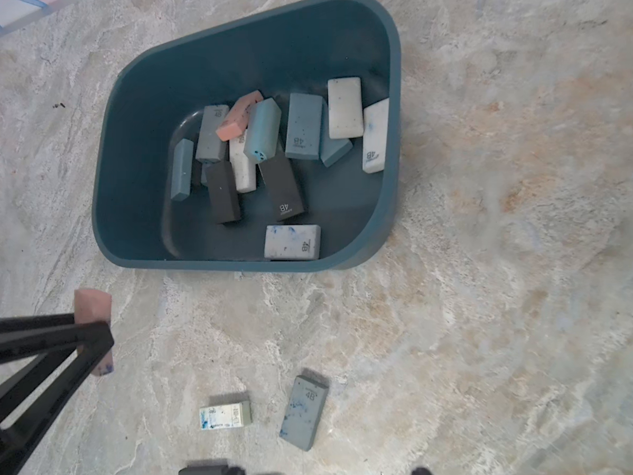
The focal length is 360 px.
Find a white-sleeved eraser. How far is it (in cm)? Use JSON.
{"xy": [344, 88], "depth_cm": 26.3}
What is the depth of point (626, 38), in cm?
21.5
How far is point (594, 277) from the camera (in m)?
0.21
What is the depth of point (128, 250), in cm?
29.0
